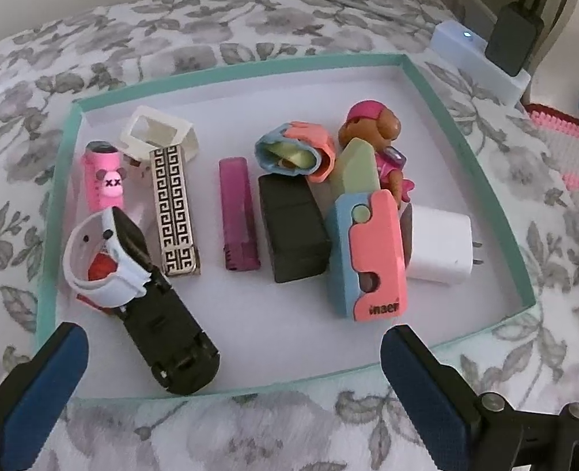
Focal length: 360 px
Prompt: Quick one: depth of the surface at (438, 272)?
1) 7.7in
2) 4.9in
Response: 1

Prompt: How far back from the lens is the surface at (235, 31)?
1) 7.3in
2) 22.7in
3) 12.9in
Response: 3

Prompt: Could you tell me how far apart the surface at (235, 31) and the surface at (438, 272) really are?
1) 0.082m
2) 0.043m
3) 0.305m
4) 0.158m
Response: 3

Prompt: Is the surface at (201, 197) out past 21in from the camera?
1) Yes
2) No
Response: 2

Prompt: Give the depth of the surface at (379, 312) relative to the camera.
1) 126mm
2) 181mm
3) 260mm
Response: 2

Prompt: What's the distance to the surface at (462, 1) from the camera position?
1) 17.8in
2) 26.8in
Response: 1

